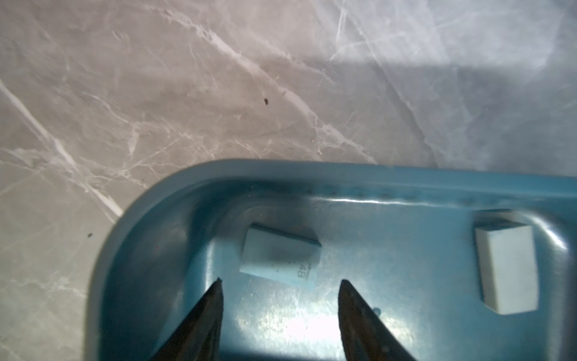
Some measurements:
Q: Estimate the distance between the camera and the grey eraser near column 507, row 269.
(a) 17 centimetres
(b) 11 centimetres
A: b
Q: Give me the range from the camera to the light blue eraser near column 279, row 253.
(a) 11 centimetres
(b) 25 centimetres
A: a
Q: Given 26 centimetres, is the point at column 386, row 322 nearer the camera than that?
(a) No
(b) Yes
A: b
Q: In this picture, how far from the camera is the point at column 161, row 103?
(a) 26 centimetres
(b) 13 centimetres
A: b
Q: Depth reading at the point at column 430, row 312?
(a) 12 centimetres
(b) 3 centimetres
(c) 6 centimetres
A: a
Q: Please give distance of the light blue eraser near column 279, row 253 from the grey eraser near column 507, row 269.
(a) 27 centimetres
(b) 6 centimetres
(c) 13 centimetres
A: c
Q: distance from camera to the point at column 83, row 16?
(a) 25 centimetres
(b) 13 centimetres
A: b
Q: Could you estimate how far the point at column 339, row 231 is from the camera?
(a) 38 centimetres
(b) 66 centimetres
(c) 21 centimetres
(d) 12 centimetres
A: d
